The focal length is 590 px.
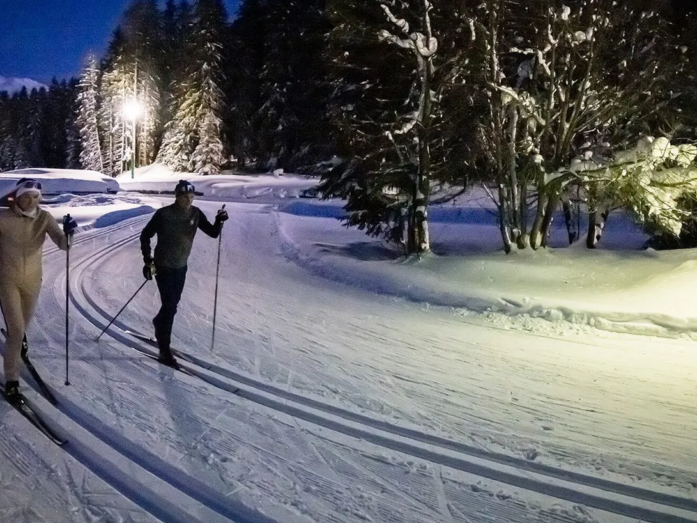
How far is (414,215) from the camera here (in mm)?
15439

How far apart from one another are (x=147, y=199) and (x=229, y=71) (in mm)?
20018

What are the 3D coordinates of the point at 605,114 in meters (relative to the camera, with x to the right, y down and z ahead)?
(6.07, -3.46, 13.87)

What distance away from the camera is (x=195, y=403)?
549 cm

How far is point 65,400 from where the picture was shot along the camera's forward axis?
5.39 m

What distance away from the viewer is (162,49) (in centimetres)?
6813

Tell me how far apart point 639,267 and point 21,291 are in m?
11.0

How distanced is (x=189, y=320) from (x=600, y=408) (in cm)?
586

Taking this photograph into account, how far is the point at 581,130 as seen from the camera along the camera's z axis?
14349 mm

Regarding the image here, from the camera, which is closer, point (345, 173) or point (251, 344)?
point (251, 344)

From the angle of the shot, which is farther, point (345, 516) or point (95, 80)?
point (95, 80)

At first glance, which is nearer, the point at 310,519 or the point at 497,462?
the point at 310,519

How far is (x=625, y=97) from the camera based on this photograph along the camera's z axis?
1349 cm

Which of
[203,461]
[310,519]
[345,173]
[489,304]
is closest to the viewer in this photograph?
[310,519]

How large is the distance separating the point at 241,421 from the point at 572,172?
34.2ft

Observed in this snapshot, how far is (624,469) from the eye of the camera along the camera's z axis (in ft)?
14.5

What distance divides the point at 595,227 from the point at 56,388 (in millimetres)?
15102

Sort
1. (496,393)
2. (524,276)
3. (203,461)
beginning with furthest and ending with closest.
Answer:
(524,276)
(496,393)
(203,461)

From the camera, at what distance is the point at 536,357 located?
7.53m

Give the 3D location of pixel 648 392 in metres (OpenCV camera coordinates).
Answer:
(3.16, 1.37, 6.20)

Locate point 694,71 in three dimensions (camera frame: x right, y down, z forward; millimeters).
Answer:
(9355, -5117, 15899)

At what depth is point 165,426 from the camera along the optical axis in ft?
16.1

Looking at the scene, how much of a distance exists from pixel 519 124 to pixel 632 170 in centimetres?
352
